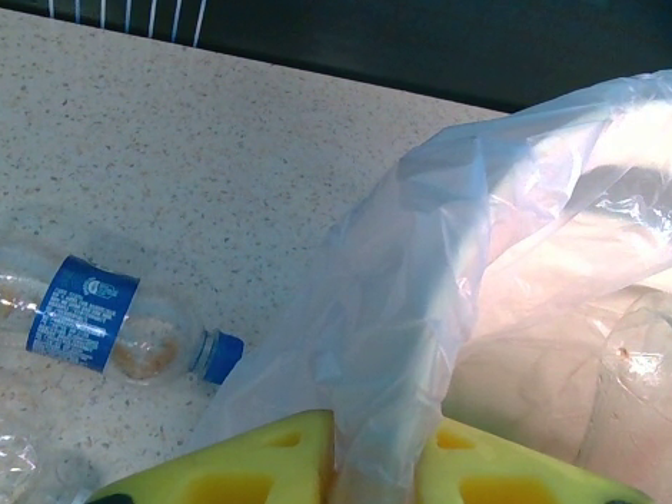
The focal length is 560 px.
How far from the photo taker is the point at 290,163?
18.16 inches

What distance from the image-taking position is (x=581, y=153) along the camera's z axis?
0.12 metres

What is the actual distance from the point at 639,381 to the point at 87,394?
0.972ft

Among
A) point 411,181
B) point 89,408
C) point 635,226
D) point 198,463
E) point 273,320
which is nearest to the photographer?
point 198,463

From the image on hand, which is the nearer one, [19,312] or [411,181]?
[411,181]

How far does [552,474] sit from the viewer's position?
6.8cm

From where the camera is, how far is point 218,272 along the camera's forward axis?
39.8 cm

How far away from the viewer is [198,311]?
14.90 inches

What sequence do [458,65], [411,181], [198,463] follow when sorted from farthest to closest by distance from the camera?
[458,65], [411,181], [198,463]

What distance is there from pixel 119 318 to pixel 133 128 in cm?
17.6

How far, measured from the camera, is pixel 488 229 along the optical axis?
0.329 ft

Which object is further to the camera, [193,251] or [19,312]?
[193,251]

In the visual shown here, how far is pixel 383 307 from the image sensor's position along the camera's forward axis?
3.69 inches

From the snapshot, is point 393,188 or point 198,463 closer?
point 198,463

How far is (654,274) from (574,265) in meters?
0.03

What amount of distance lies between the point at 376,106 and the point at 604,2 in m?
0.22

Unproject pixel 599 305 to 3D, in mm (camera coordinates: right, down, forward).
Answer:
(108, 22, 223)

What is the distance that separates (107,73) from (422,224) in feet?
1.34

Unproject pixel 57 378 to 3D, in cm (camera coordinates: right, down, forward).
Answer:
(-16.3, 7.4, 33.4)

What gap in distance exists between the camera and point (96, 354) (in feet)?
1.01

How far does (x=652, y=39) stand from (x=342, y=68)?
0.31 m

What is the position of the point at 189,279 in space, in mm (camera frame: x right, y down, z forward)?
(-100, 19, 388)

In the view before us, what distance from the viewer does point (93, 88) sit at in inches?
16.69
